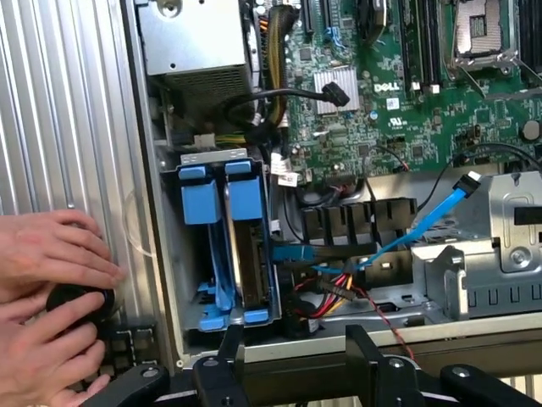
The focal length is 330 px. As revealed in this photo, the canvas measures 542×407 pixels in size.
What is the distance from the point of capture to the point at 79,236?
1.159 ft

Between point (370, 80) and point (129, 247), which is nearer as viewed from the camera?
point (370, 80)

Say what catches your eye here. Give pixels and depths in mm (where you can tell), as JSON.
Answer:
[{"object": "motherboard", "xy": [381, 94], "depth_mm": 357}, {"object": "cables", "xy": [339, 284]}, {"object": "disk", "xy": [255, 271], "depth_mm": 236}]

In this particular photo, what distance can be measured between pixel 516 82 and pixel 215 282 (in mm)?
376

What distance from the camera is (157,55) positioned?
20.9 centimetres

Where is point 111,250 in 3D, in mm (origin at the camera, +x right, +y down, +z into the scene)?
(-189, 51, 393)

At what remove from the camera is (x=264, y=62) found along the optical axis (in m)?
0.33

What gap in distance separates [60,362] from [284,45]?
34.7 cm

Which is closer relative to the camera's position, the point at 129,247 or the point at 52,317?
the point at 52,317

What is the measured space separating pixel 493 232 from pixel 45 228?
1.400 ft

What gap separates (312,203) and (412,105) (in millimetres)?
152

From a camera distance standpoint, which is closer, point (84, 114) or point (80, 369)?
point (80, 369)

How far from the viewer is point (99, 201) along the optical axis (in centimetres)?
38.9

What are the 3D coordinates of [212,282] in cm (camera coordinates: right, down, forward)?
(-4.7, 6.1, 27.2)

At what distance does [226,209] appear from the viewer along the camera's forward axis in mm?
236

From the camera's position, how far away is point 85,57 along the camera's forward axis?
0.38 meters

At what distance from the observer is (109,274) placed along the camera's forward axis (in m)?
0.37

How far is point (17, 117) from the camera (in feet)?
1.25
